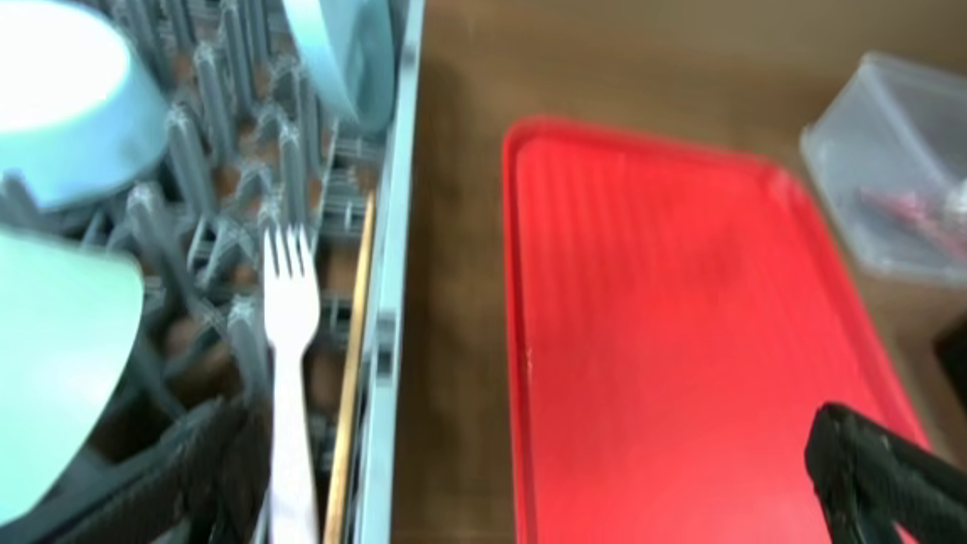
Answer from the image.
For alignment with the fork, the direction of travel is left.
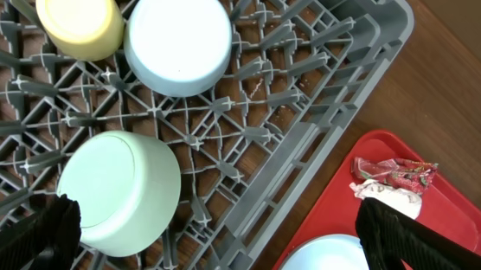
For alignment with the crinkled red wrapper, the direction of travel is right.
